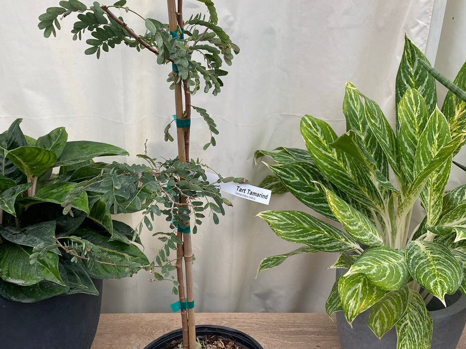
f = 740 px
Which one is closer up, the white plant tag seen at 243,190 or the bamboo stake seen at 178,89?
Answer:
the bamboo stake
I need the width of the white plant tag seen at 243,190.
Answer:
roughly 2.3 cm
